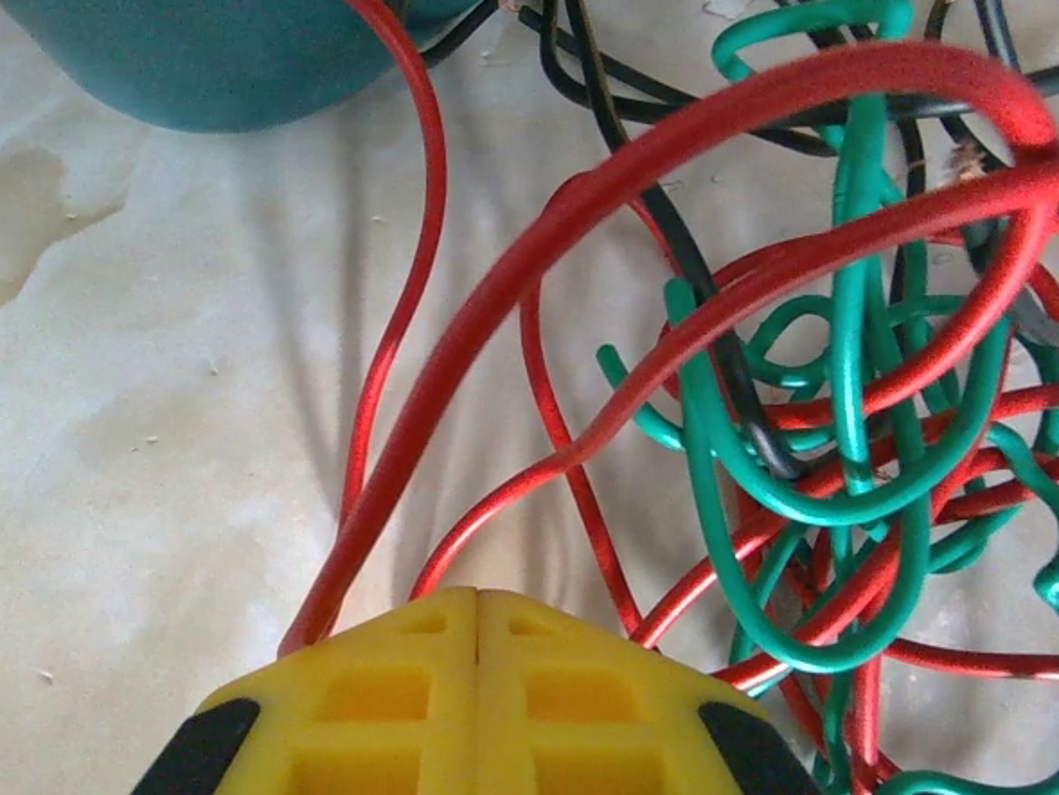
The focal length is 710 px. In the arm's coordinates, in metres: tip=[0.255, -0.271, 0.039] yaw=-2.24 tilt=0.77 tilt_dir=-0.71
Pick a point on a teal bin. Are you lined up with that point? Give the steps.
Teal bin: at (193, 35)
Spot straight below the gripper: (471, 622)
Offset right in the image ~ -0.045 m
Offset up in the image ~ 0.086 m
Image right, in the arm's axes = (cos(yaw), sin(yaw)) = (cos(-2.24), sin(-2.24)) = (-0.620, -0.784)
Image up, in the arm's axes = (-sin(yaw), cos(yaw)) = (0.784, -0.620)
Move = offset right * image right + offset up * image up = -0.045 * (-0.620, -0.784) + 0.086 * (0.784, -0.620) = (0.095, -0.018) m
Target = tip + move = (0.255, -0.271) + (0.095, -0.018) = (0.350, -0.289) m
Distance to move = sqrt(0.095**2 + (-0.018)**2) = 0.097 m
Lined up (within 0.02 m)? 0.097 >= 0.02, so no
